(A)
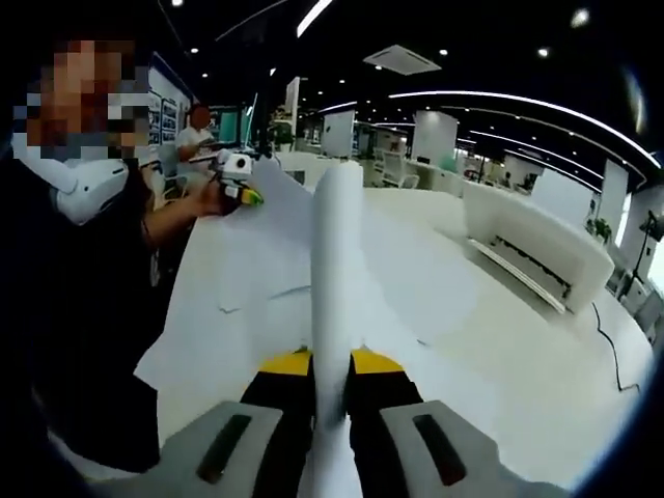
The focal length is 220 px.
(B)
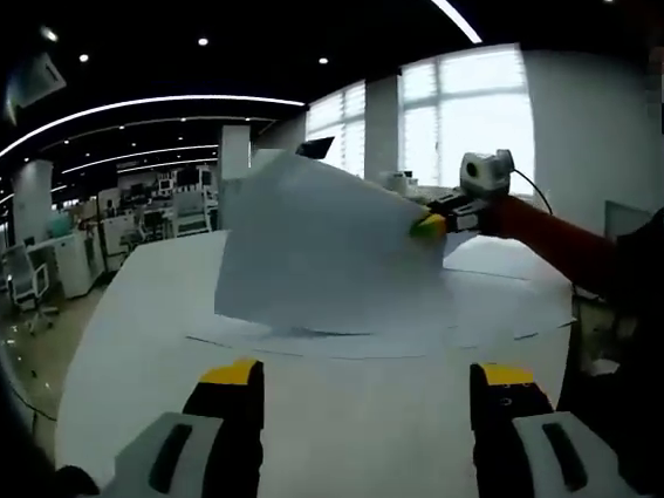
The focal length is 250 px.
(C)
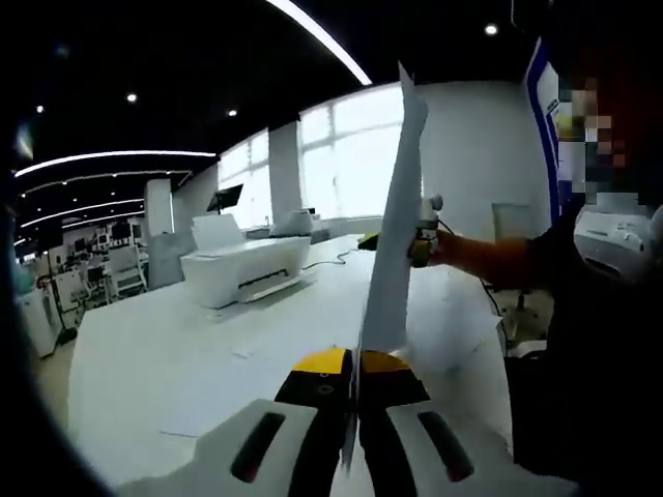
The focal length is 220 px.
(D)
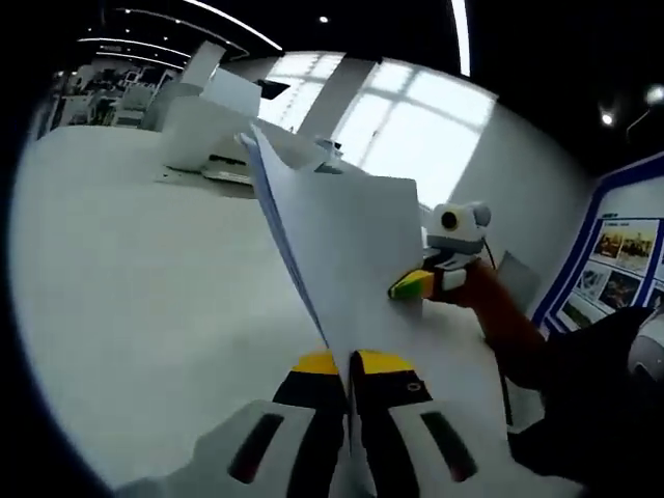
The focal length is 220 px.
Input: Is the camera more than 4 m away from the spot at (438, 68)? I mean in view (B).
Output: No
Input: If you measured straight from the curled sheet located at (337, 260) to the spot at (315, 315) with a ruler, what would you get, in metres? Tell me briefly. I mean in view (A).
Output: Straight line: 0.027 m.
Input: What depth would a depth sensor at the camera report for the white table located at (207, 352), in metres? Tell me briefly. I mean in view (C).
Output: About 0.307 m.
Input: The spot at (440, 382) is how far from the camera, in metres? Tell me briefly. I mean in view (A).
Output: 0.164 m, roughly.
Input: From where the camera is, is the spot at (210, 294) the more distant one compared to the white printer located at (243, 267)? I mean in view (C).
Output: No
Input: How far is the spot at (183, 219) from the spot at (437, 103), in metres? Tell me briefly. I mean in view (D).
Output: Straight line: 2.939 m.
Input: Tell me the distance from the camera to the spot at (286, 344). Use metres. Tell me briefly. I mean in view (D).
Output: Roughly 0.154 m from the viewpoint.
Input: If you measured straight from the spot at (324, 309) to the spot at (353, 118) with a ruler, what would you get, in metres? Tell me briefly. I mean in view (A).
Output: Around 2.674 m.
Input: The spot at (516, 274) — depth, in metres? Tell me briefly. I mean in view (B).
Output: 0.415 m.
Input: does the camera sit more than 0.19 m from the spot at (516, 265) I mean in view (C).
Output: Yes
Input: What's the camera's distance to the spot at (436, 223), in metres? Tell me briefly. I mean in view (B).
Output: 0.317 m or so.
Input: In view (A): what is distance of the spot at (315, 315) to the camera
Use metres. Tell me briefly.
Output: 0.098 m from the camera.
